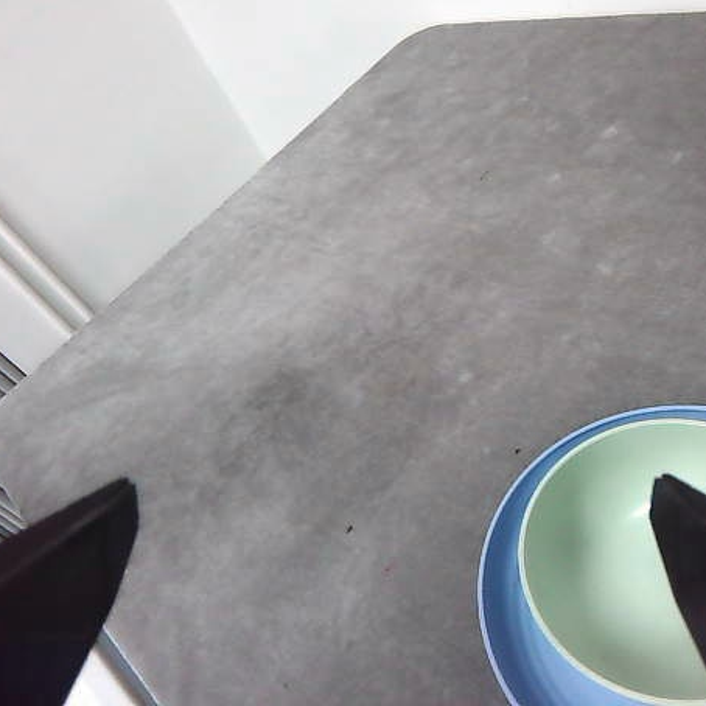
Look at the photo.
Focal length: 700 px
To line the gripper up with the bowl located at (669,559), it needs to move 4 centimeters right.
